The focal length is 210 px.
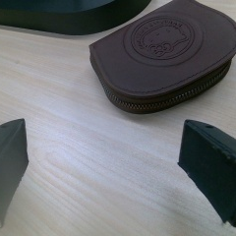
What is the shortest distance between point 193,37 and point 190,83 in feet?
0.136

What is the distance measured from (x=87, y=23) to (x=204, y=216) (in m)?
0.206

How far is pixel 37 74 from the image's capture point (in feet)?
0.723

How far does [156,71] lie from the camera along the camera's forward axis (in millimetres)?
162

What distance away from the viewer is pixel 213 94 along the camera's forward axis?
0.574 ft

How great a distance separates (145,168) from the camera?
0.494 ft

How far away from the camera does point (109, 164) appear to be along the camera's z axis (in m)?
0.155

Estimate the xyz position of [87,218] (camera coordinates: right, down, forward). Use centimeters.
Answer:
(-2.0, 6.6, 13.7)

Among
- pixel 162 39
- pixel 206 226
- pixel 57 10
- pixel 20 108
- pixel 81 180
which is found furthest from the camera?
pixel 57 10

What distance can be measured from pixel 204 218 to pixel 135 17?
0.208 m

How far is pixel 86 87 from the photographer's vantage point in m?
0.199

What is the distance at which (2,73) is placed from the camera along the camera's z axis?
0.231 metres

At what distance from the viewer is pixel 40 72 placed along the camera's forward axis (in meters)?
0.221

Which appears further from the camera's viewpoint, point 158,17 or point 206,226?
point 158,17

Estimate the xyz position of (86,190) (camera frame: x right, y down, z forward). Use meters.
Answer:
(-0.022, 0.050, 0.147)

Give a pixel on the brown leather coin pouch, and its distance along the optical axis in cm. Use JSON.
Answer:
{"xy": [165, 54], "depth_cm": 16.9}

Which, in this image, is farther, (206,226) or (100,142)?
(100,142)

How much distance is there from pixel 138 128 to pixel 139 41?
0.232 feet
